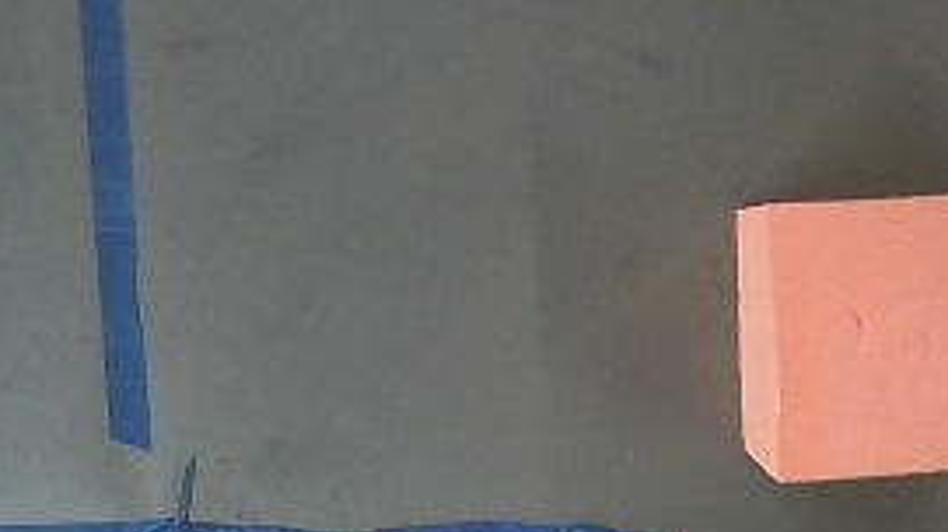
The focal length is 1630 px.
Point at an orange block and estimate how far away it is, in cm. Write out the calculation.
Position in the image: (893, 309)
Opposite edges: (889, 200), (906, 469)
Size in pixels = sqrt((906 - 889)^2 + (469 - 200)^2) = 270 px
Actual size: about 5.7 cm
Distance from the camera = focal length * actual size / size in pixels = 1630 * 5.7 / 270 = 34.4 cm
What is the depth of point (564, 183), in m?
0.39
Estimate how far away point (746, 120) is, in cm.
39.2
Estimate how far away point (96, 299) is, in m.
0.39
